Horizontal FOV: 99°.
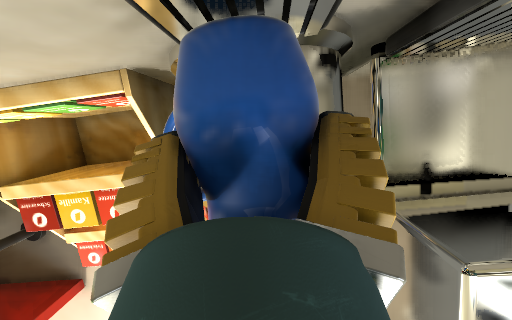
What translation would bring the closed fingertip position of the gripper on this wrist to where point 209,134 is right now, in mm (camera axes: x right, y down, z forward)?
(-16, -7, -32)

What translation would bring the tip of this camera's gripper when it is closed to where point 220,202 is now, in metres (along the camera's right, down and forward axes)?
(-0.015, 0.023, -0.015)

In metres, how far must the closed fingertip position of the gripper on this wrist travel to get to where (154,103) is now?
0.23

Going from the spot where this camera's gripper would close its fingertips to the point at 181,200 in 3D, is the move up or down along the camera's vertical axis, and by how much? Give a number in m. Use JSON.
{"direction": "down", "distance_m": 0.018}

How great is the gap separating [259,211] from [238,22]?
7.8cm

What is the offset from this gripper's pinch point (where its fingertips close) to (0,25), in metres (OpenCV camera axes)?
(-0.153, -0.079, 0.014)

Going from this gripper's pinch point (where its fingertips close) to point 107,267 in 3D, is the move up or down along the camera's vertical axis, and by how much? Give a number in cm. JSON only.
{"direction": "down", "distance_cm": 3.2}

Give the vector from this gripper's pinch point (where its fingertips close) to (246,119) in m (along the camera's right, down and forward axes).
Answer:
(-0.001, -0.013, -0.036)

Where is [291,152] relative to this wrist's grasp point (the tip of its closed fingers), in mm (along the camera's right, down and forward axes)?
(17, 0, -25)

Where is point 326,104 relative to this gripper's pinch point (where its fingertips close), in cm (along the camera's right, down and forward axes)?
(6.5, -4.7, 7.7)

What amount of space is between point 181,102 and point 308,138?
0.187ft

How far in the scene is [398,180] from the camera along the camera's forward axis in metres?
0.28

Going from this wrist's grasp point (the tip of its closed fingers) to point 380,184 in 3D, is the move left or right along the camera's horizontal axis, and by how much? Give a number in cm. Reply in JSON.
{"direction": "right", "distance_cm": 4.4}

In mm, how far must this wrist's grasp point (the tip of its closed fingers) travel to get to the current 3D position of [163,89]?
263

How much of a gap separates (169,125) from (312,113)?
0.09 m

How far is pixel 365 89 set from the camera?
0.29 metres

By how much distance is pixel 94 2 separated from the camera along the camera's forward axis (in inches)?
4.78

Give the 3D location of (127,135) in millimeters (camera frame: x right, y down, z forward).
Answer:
(-309, -59, 525)

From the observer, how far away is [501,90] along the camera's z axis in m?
0.26

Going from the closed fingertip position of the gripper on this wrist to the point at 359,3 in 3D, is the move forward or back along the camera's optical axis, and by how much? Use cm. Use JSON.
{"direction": "forward", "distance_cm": 4.3}
